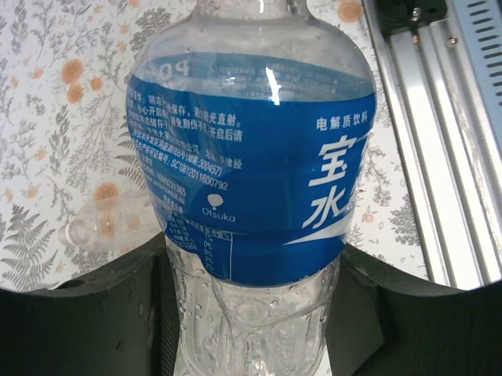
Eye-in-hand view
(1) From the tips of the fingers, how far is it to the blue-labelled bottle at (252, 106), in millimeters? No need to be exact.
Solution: 100
